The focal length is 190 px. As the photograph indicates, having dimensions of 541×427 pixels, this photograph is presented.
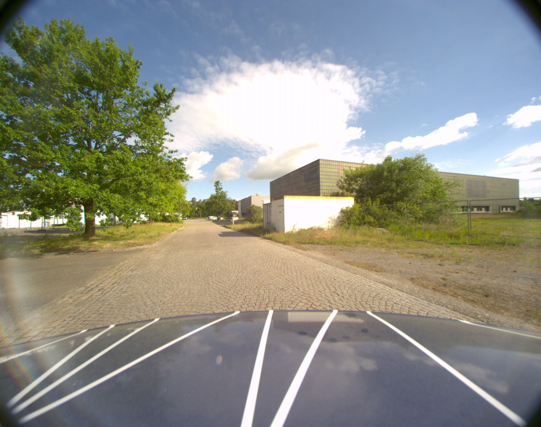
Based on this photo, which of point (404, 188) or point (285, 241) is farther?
point (404, 188)

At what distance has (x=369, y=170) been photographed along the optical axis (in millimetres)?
20335

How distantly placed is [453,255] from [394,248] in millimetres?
1878

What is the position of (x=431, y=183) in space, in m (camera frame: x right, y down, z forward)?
(13.84, -2.75, 16.44)

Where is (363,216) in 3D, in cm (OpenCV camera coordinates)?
(704, 4, 1449)

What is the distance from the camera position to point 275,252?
8.03 meters

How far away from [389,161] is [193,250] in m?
17.6

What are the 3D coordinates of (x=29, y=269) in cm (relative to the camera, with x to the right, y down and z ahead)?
(-808, 180, 635)

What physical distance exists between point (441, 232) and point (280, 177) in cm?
3781

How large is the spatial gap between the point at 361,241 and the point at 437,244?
3.07 m

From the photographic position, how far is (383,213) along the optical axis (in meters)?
15.5

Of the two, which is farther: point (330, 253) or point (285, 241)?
point (285, 241)

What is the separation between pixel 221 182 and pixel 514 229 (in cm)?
6466

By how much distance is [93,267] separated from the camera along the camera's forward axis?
6.52 m

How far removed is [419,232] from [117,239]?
18.5 meters

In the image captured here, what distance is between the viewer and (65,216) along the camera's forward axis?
23.4ft

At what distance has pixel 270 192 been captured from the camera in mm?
52094

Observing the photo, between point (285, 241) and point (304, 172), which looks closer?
point (285, 241)

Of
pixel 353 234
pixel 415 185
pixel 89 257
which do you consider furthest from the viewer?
pixel 415 185

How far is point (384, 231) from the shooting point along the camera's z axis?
1233cm

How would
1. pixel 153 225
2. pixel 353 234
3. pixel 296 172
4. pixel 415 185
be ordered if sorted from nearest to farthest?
pixel 353 234 < pixel 415 185 < pixel 153 225 < pixel 296 172

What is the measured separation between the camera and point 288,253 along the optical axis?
7.89 meters

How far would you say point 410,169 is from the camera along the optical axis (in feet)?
54.1
